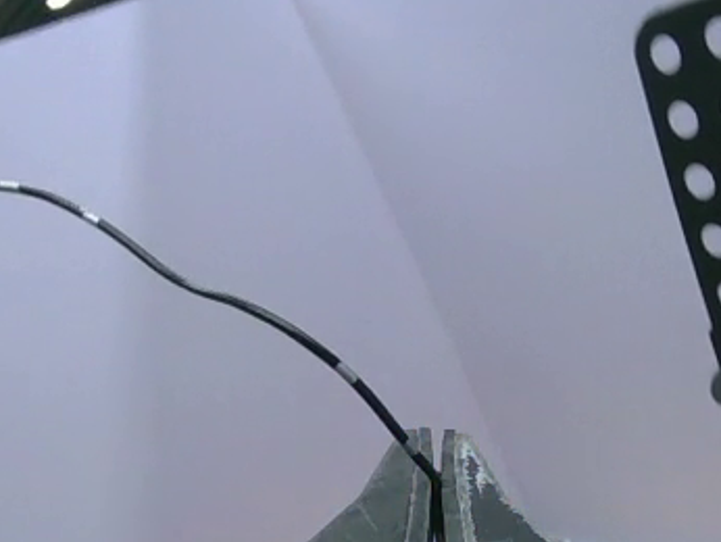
(1) Tell me which of the spot at pixel (680, 113) and the spot at pixel (134, 205) is more distant from the lens.
Solution: the spot at pixel (134, 205)
(2) Quick one: depth of the spot at pixel (67, 307), in cm?
Solution: ~87.9 cm
(3) Give me the range from the camera to the spot at pixel (126, 420). I need it in cm.
Solution: ~89.9 cm
(4) Could you estimate how far the spot at pixel (1, 103) is from the camera, in cm?
Solution: ~86.5 cm
(5) Please report the distance between the lens and the spot at pixel (619, 180). I need it in cm.
Solution: ~86.8 cm
